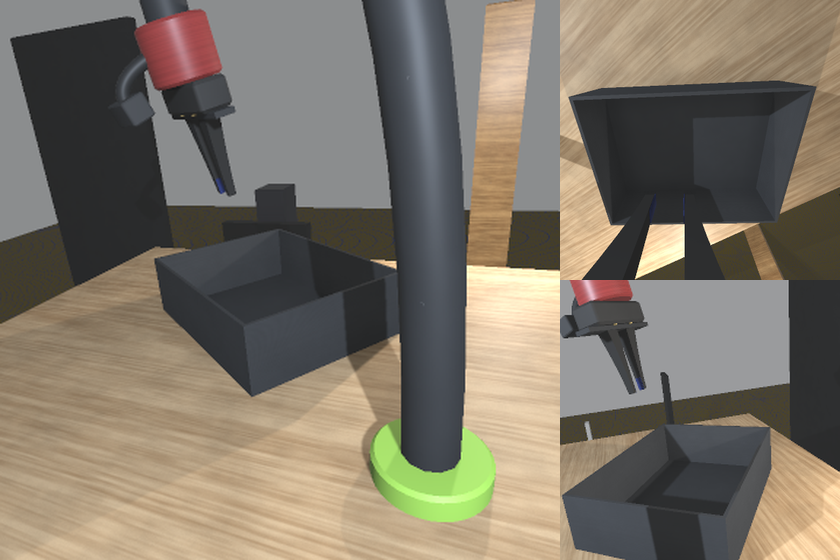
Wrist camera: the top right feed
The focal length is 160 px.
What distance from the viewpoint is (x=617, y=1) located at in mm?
198

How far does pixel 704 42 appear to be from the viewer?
9.00 inches

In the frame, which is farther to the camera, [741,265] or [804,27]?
[741,265]

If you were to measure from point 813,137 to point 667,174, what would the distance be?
273mm

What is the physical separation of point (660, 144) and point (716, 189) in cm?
14.8

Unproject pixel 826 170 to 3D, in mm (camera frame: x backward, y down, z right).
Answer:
(-342, 59, 241)

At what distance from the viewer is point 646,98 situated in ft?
0.816

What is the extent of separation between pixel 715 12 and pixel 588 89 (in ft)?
0.709

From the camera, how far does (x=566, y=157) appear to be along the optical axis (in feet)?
0.923

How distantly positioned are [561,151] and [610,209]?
14.9 centimetres

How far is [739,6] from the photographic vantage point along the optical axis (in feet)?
0.710

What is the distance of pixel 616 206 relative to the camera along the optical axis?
0.267 m

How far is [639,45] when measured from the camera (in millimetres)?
221

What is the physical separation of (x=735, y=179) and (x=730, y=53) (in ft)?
0.731

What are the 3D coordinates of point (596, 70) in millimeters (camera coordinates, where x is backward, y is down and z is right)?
(-227, -105, -155)

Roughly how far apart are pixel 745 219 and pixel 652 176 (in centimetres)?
18.1

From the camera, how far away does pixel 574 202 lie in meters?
0.327

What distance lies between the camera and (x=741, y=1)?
214 millimetres

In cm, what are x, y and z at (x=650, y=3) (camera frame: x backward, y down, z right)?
(-20.3, -17.7, -6.5)
